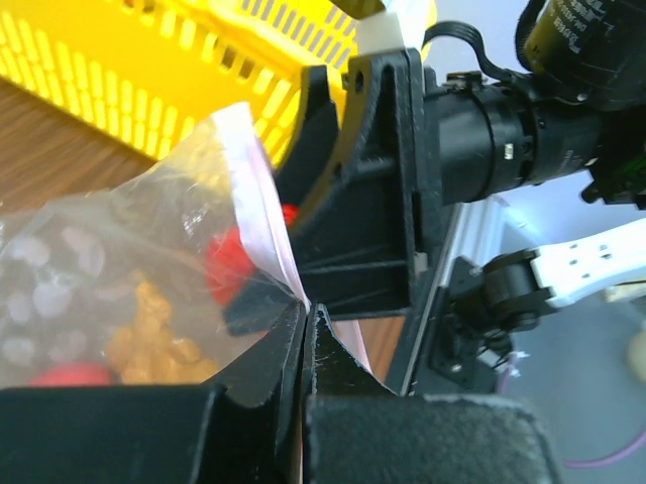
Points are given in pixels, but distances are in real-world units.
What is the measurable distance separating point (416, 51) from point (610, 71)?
8.1cm

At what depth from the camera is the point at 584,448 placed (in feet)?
1.830

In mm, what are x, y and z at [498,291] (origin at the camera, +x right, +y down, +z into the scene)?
(200, 55, 464)

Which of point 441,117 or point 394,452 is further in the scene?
point 441,117

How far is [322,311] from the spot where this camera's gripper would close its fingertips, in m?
0.013

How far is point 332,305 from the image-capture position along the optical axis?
0.571ft

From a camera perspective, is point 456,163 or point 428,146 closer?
point 428,146

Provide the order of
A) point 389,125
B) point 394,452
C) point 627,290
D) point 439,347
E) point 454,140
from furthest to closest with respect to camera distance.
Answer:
point 627,290 > point 439,347 > point 454,140 > point 389,125 > point 394,452

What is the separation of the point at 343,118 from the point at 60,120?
1.359ft

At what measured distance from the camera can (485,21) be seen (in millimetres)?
547

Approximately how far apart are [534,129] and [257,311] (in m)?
0.149

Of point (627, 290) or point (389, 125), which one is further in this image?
point (627, 290)

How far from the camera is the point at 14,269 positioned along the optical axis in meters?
0.280

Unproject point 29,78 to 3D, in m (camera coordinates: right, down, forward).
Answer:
(-0.301, -0.168, 0.391)

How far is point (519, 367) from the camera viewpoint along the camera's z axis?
1.869 ft

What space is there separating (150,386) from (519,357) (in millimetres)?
636

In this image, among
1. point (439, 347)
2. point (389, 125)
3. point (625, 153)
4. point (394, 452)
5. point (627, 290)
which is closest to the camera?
point (394, 452)

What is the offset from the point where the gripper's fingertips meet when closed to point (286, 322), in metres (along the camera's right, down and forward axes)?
(-0.005, -0.001, -0.026)

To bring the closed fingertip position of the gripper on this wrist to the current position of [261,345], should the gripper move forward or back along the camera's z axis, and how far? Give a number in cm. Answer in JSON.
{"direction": "back", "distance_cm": 4.7}

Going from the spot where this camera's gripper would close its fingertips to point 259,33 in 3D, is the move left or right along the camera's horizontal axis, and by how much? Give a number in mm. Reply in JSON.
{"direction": "left", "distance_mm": 38}

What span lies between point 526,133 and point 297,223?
0.382 ft

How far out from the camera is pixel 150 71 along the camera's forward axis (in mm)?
334

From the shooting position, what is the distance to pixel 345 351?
0.327 ft

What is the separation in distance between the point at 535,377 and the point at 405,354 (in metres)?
0.229

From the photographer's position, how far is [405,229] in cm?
15.4

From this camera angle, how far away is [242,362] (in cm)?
9.0

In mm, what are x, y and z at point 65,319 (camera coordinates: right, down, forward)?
(-189, 53, 278)
